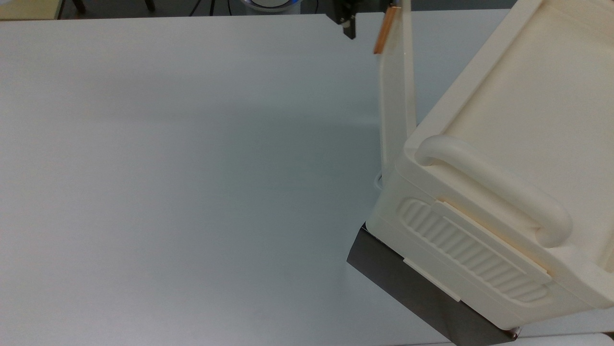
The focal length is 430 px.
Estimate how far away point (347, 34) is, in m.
0.61
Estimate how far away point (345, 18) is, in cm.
57.8
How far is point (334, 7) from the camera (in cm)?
55.7
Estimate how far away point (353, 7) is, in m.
0.57
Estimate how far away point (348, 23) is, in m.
0.60
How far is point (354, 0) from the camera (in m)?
0.57
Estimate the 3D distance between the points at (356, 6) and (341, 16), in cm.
2.6
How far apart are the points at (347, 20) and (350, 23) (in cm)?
1.0
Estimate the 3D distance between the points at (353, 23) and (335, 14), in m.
0.04
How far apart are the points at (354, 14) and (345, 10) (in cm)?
1.4
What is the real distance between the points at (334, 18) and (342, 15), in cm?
1.3
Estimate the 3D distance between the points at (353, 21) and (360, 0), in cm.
3.4
